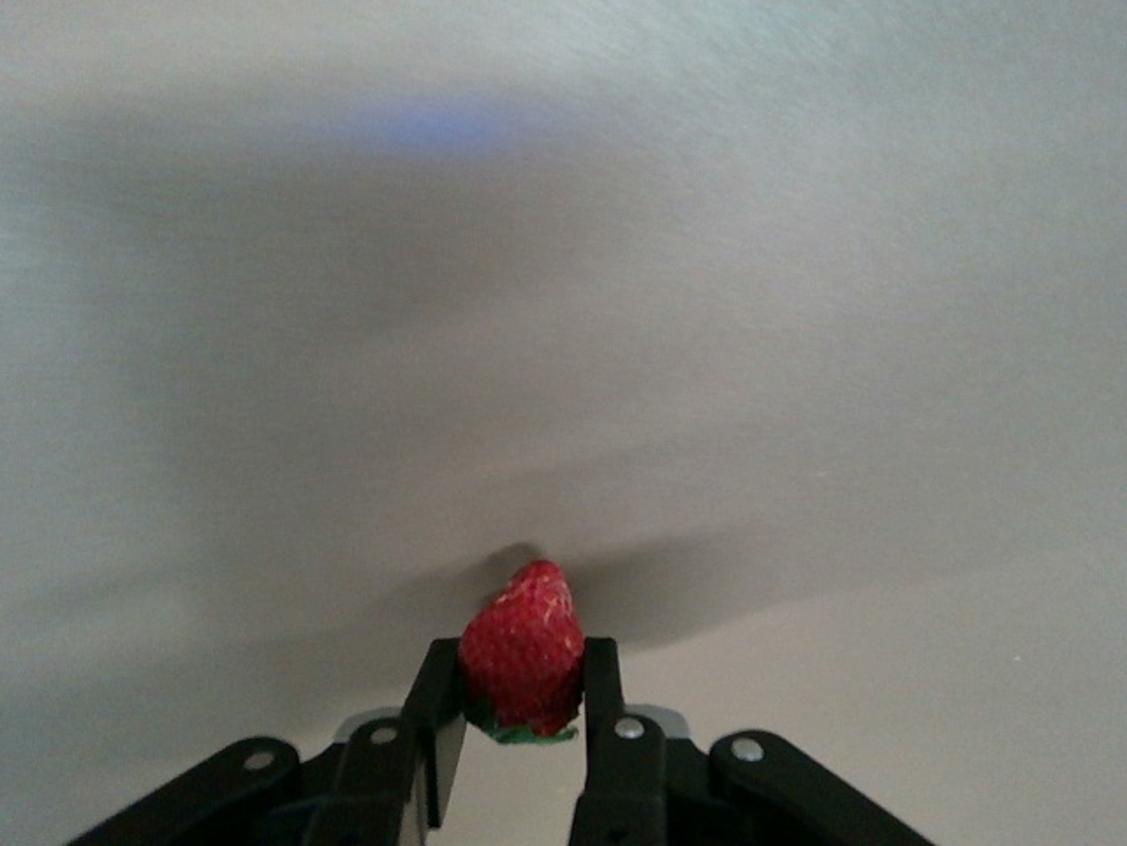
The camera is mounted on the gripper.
Width-wise, the strawberry comes in at 26 millimeters.
In this image, the depth of the strawberry is roughly 139 millimeters.
